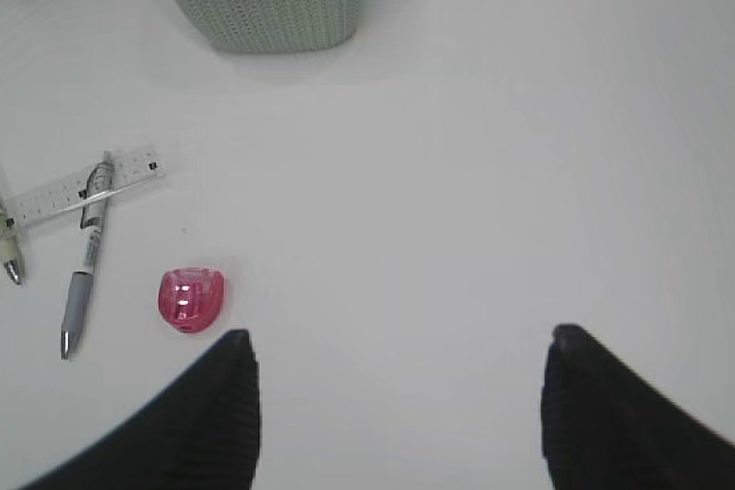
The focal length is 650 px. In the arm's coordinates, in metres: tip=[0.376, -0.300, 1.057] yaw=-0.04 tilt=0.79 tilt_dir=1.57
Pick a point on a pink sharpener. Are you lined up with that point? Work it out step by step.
Pink sharpener: at (189, 300)
Going straight down, the gripper lands at: (404, 423)
Error right in the image ≈ -0.134 m
Error up in the image ≈ 0.075 m
Image right, in the arm's axes = (cos(yaw), sin(yaw)) = (cos(-0.04), sin(-0.04)) = (0.999, -0.040)
Image up, in the arm's axes = (-sin(yaw), cos(yaw)) = (0.040, 0.999)
Move = error right × image right + error up × image up = -0.134 × (0.999, -0.040) + 0.075 × (0.040, 0.999) = (-0.131, 0.080) m
Goal = tip + move = (0.376, -0.300) + (-0.131, 0.080) = (0.245, -0.220) m
Length of the move = √((-0.131)² + 0.080²) = 0.153 m
Lined up (within 0.02 m)? 0.153 ≥ 0.02, so no
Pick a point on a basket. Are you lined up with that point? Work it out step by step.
Basket: at (262, 13)
Going straight down, the gripper lands at: (404, 423)
Error right in the image ≈ -0.097 m
Error up in the image ≈ 0.276 m
Image right, in the arm's axes = (cos(yaw), sin(yaw)) = (cos(-0.04), sin(-0.04)) = (0.999, -0.040)
Image up, in the arm's axes = (-sin(yaw), cos(yaw)) = (0.040, 0.999)
Move = error right × image right + error up × image up = -0.097 × (0.999, -0.040) + 0.276 × (0.040, 0.999) = (-0.086, 0.280) m
Goal = tip + move = (0.376, -0.300) + (-0.086, 0.280) = (0.290, -0.020) m
Length of the move = √((-0.086)² + 0.280²) = 0.293 m
Lined up (within 0.02 m)? 0.293 ≥ 0.02, so no
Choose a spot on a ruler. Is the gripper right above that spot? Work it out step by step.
Ruler: at (55, 196)
Going straight down, the gripper lands at: (404, 423)
Error right in the image ≈ -0.243 m
Error up in the image ≈ 0.155 m
Image right, in the arm's axes = (cos(yaw), sin(yaw)) = (cos(-0.04), sin(-0.04)) = (0.999, -0.040)
Image up, in the arm's axes = (-sin(yaw), cos(yaw)) = (0.040, 0.999)
Move = error right × image right + error up × image up = -0.243 × (0.999, -0.040) + 0.155 × (0.040, 0.999) = (-0.237, 0.165) m
Goal = tip + move = (0.376, -0.300) + (-0.237, 0.165) = (0.139, -0.135) m
Length of the move = √((-0.237)² + 0.165²) = 0.289 m
Lined up (within 0.02 m)? 0.289 ≥ 0.02, so no
